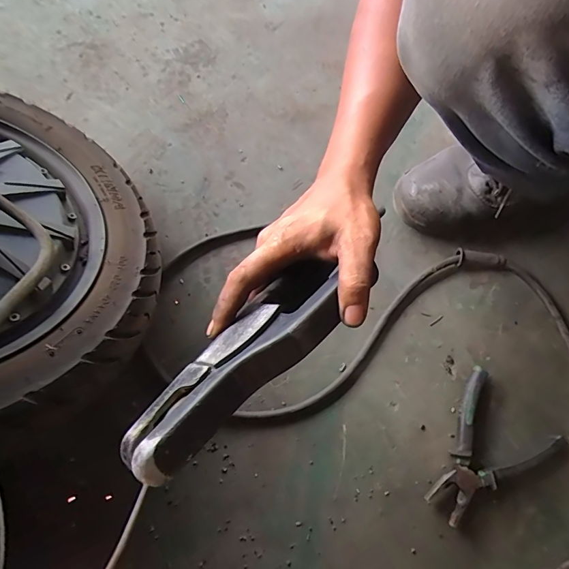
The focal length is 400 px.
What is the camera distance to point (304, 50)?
0.64 m

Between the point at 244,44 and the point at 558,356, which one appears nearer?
the point at 558,356

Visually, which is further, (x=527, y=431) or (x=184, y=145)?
(x=184, y=145)

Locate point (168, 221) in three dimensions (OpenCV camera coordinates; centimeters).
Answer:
(-16.1, -8.9, 56.0)

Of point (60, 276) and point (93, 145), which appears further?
point (93, 145)

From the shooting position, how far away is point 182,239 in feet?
1.82

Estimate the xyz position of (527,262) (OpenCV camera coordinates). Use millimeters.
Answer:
(320, -30, 525)

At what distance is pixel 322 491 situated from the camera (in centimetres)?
46.8

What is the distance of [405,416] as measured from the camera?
0.49 m

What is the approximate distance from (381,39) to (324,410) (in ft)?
1.29

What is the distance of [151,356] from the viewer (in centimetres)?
50.6

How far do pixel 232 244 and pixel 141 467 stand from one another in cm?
36.6

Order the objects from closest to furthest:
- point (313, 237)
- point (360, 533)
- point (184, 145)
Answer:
1. point (313, 237)
2. point (360, 533)
3. point (184, 145)

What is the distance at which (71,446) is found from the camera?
1.571ft

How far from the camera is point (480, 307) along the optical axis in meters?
0.53

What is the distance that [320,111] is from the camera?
60.7 centimetres

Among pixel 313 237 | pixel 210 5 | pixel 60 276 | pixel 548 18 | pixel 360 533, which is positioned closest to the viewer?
pixel 548 18

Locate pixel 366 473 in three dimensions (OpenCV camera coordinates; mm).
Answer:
(97, 222, 474)

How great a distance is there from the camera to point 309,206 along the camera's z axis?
30.0 cm

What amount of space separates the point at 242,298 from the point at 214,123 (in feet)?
1.33

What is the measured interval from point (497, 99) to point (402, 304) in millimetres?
333

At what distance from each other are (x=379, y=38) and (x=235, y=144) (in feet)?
0.99

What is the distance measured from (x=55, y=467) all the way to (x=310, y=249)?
16.17 inches
